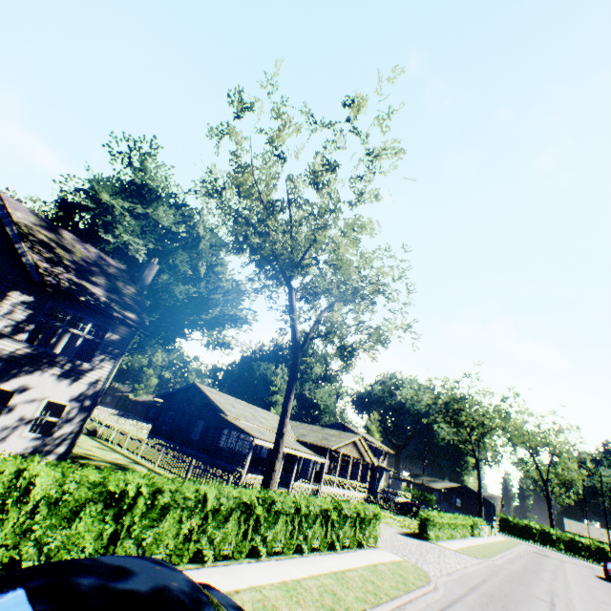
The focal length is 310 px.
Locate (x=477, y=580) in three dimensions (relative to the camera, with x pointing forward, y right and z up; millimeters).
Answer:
(15055, 8492, -13573)

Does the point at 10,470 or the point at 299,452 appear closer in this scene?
the point at 10,470

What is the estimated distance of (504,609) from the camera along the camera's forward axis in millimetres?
11812

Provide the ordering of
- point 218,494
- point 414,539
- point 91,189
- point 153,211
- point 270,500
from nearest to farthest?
point 218,494 < point 270,500 < point 414,539 < point 91,189 < point 153,211

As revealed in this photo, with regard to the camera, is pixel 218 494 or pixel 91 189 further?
pixel 91 189

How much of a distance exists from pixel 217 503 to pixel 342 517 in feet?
24.7

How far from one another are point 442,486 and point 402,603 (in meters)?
82.0

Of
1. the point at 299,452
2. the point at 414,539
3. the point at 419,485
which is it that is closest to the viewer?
the point at 414,539

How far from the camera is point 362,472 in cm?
5066

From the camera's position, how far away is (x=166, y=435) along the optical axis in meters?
29.6

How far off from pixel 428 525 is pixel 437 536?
5.23ft

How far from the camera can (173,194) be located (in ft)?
139

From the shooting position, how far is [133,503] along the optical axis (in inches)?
266

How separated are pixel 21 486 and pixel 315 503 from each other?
9480 millimetres

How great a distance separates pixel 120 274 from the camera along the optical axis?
19.8 m

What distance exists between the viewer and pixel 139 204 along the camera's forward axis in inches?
1561

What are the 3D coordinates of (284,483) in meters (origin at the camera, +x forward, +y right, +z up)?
(31.25, -2.20, -18.21)

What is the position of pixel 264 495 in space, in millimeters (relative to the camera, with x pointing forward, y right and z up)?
(10523, -1398, -6561)

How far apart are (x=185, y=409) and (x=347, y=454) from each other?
19227 mm

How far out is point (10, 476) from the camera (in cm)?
534

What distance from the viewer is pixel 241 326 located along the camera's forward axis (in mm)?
53625

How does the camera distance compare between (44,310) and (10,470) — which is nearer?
(10,470)

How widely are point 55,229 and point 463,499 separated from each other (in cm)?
9054
